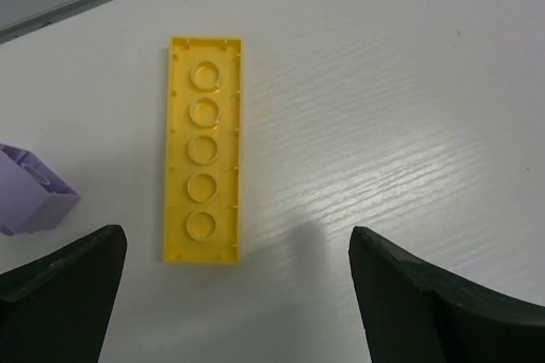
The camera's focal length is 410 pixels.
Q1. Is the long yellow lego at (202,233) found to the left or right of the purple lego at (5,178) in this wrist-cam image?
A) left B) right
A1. B)

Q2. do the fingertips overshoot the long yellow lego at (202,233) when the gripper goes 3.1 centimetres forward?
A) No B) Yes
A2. B)

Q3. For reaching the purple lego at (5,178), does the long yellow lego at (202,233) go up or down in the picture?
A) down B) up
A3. B)

